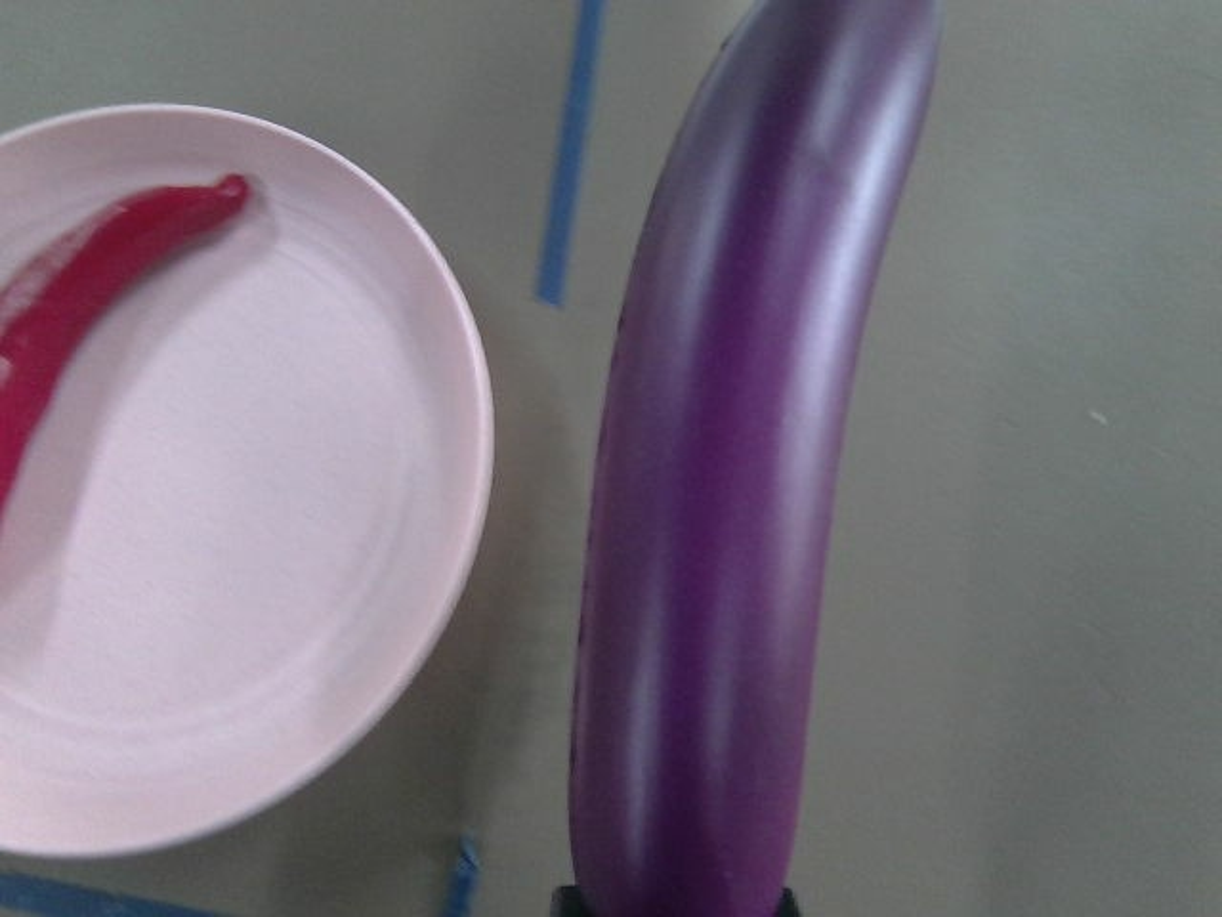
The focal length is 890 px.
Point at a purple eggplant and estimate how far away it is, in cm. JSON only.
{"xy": [745, 478], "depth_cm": 9.9}
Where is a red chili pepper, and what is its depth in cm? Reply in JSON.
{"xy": [96, 287], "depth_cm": 27.4}
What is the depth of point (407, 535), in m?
0.267
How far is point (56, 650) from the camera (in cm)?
26.3
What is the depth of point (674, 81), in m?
0.316
